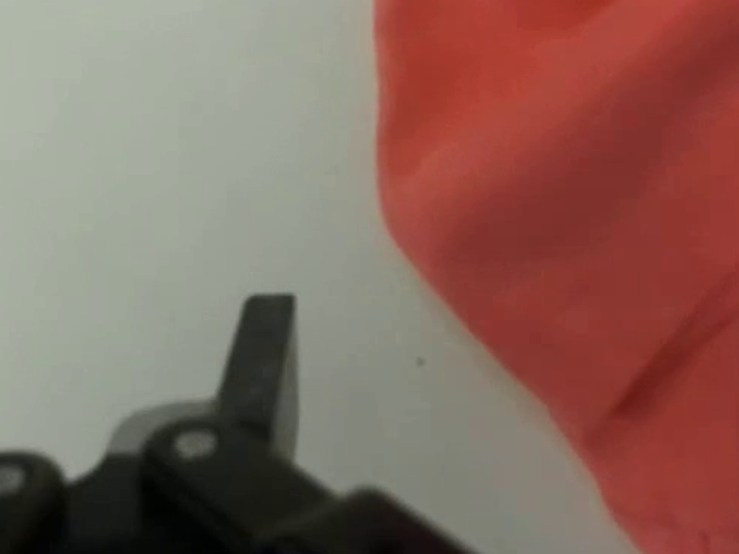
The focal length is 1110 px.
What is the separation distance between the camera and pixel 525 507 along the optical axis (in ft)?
0.704

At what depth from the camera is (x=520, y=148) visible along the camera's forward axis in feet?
0.526

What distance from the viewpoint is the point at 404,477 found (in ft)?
0.710

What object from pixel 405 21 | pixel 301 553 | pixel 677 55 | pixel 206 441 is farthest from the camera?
pixel 405 21

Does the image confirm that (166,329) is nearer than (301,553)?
No

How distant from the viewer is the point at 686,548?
179mm

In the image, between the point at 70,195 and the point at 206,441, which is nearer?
the point at 206,441

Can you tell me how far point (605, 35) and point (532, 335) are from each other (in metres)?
0.049

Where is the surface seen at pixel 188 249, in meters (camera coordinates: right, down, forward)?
(-0.034, -0.005, 0.211)

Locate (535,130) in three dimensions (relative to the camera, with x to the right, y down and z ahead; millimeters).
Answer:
(24, -21, 159)

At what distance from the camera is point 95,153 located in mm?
209

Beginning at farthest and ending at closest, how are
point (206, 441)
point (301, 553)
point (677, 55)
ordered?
1. point (677, 55)
2. point (206, 441)
3. point (301, 553)

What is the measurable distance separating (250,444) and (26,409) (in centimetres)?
12.1

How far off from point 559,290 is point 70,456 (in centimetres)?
11.0

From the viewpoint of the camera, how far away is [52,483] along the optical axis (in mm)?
111

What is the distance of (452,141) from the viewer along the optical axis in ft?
0.553

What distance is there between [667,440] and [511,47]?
66 mm

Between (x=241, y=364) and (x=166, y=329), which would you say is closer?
(x=241, y=364)

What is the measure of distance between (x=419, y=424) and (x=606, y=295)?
0.056 m

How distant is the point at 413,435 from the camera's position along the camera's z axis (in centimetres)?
21.4

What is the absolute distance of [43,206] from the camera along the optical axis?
0.213 metres

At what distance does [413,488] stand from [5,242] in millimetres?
92

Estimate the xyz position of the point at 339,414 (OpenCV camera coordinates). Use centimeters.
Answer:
(-0.6, 2.6, 21.5)
